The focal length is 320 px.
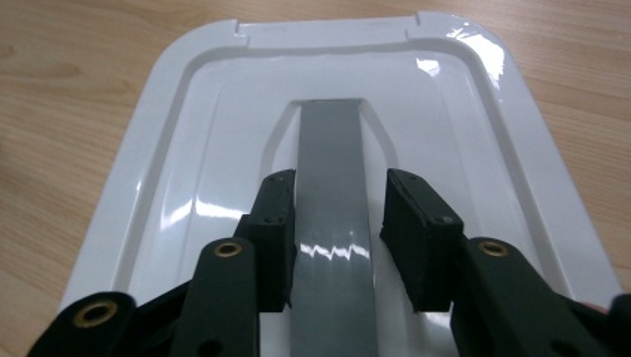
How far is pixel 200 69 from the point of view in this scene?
0.521 ft

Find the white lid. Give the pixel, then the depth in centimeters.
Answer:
(476, 134), 13.3 centimeters

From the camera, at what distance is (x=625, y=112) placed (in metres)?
0.140

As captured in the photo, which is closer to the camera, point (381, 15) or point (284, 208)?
point (284, 208)

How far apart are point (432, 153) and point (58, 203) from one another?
154 millimetres

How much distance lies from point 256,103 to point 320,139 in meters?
0.038

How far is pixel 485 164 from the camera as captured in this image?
0.413 ft

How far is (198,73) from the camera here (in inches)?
6.20

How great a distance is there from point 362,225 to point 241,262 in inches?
1.53

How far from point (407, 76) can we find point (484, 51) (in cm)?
3.9

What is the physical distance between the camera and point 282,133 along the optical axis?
0.440 feet

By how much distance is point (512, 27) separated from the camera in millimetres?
171

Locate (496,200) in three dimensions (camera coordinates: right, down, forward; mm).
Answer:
(67, 8, 118)

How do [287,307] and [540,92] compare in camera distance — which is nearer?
[287,307]

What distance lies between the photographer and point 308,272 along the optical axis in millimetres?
85

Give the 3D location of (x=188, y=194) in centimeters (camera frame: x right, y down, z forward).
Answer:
(-4.8, 0.6, 12.4)

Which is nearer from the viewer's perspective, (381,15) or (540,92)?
(540,92)

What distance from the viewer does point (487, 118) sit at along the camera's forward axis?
138 mm
